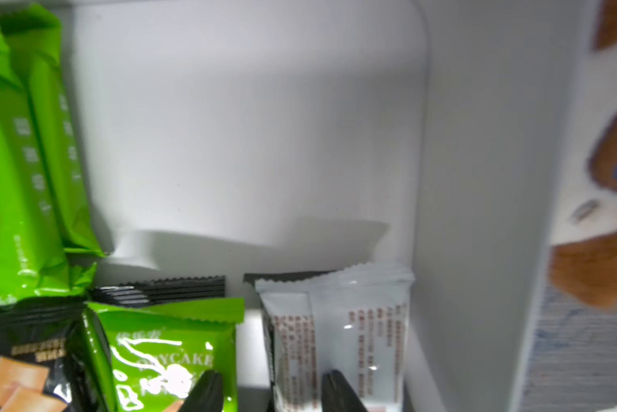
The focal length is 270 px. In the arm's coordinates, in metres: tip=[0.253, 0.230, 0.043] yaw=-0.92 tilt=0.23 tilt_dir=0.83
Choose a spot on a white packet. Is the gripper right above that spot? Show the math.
White packet: pixel (348, 336)
Spot straight below the gripper: (282, 377)
Error right in the picture: about 0.022 m
Error up in the picture: about 0.014 m
Picture right, in the arm's axes = (cos(yaw), sin(yaw)) = (cos(-0.92), sin(-0.92)) = (0.606, -0.796)
Picture up, in the arm's axes = (-sin(yaw), cos(yaw)) = (0.796, 0.606)
Move = error right * picture right + error up * picture up = 0.022 * (0.606, -0.796) + 0.014 * (0.796, 0.606) = (0.024, -0.009) m
Goal = tip + move = (0.253, 0.230) + (0.024, -0.009) = (0.277, 0.221) m
Length of the move = sqrt(0.024^2 + (-0.009)^2) = 0.026 m
Lined up (within 0.02 m)? 0.026 >= 0.02, so no
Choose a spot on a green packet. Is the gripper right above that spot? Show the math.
Green packet: pixel (163, 362)
Spot straight below the gripper: (282, 377)
Error right in the picture: about -0.040 m
Error up in the picture: about 0.008 m
Picture right, in the arm's axes = (cos(yaw), sin(yaw)) = (cos(-0.92), sin(-0.92)) = (0.606, -0.796)
Picture up, in the arm's axes = (-sin(yaw), cos(yaw)) = (0.796, 0.606)
Move = error right * picture right + error up * picture up = -0.040 * (0.606, -0.796) + 0.008 * (0.796, 0.606) = (-0.018, 0.037) m
Goal = tip + move = (0.253, 0.230) + (-0.018, 0.037) = (0.235, 0.267) m
Length of the move = sqrt((-0.018)^2 + 0.037^2) = 0.041 m
Lined up (within 0.02 m)? 0.041 >= 0.02, so no
